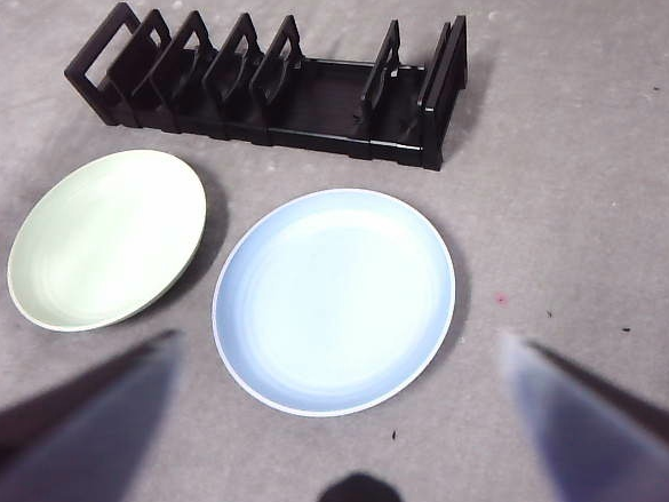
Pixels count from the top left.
If I'm looking through this camera, how far away is the blue plate near x=334, y=300, in centimeters?
44.3 centimetres
does point x=70, y=8 sit closer to the lens than point x=231, y=448 does
(Y/N)
N
Next, the distance between point x=231, y=448 and point x=626, y=487. Use centimeters.
7.1 centimetres
how far away is point x=200, y=501 from the camera in this shot
Use centimeters.
8.8 centimetres
Which lies at the greater depth: point x=626, y=487 or point x=522, y=80?
Point x=522, y=80
Given point x=445, y=247 and point x=176, y=185, return the one closer to the camera.
Point x=445, y=247
